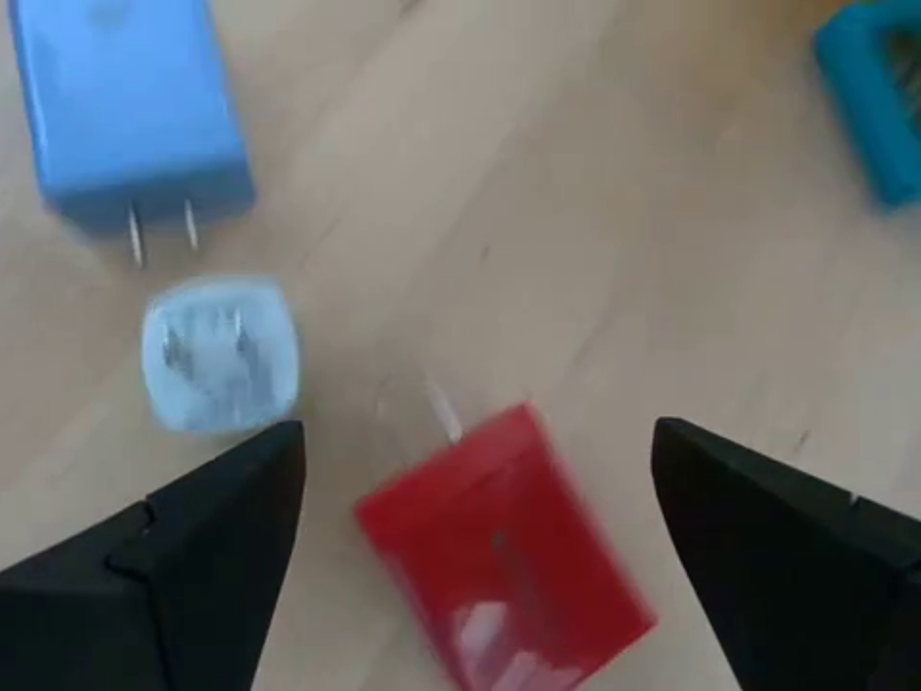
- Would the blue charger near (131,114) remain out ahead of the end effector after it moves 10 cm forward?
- No.
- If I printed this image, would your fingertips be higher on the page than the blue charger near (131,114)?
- No.
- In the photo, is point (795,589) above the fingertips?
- No.
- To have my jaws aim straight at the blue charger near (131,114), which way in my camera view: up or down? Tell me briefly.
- It has to go up to point at the blue charger near (131,114).
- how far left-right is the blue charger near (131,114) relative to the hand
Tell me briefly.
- Around 7.7 cm to the left.
